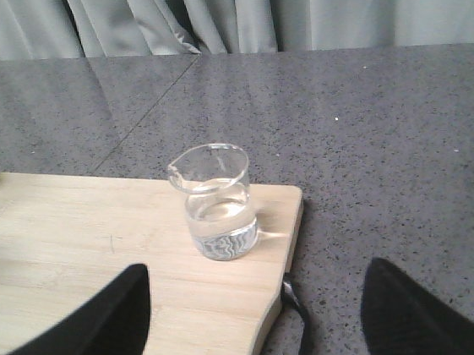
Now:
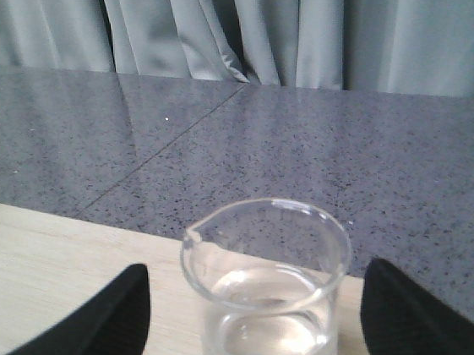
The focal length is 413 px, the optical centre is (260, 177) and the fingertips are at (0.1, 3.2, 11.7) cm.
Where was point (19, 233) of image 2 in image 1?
[58, 190]
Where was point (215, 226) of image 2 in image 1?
[182, 165]
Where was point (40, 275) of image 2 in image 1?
[83, 211]
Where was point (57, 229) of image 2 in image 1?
[83, 184]
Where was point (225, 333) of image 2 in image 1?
[199, 215]
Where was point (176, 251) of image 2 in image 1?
[165, 186]
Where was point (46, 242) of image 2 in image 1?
[79, 193]
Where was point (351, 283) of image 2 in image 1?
[270, 188]
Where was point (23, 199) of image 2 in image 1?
[47, 171]
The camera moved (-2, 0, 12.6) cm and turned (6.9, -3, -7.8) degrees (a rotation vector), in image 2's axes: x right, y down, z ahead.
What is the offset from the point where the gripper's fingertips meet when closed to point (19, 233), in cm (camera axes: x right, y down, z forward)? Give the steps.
In image 1: (58, 190)
Lens distortion: small
Without the rotation = (58, 190) rotated by (-6.9, 3, 7.8) degrees = (80, 213)
Shift in x = 80 - 19 = 61 px
Pixels from centre = 80 - 260 = -180 px
Depth = (focal length * move right - pixels from centre * move ahead) / shift = (413 * (-2) - (-180) * 12.6) / 61 = (-826 - (-2268)) / 61 = 1442 / 61 = 23.6 cm
Right of the camera = (x - centre x) * depth / focal length = (19 - 260) * 23.6 / 413 = -13.8 cm
Down from the camera = (y - centre y) * depth / focal length = (233 - 177) * 23.6 / 413 = 3.2 cm
From the fingertips = (right, down, depth) - fingertips = (-13.8, 3.2, 23.6) - (0.1, 3.2, 11.7) = (-13.9, 0.0, 11.9) cm
Between the fingers? no
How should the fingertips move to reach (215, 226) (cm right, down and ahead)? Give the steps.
In image 1: (182, 165)
Lens distortion: small, but the parallax is too slight for a reliable depth
Depth ≈ 13.0 cm
Right of the camera = (x - centre x) * depth / focal length = (215 - 260) * 13.0 / 413 = -1.4 cm
Down from the camera = (y - centre y) * depth / focal length = (226 - 177) * 13.0 / 413 = 1.5 cm
From the fingertips = (right, down, depth) - fingertips = (-1.4, 1.5, 13.0) - (0.1, 3.2, 11.7) = (-1.5, -1.7, 1.3) cm
Between the fingers? no
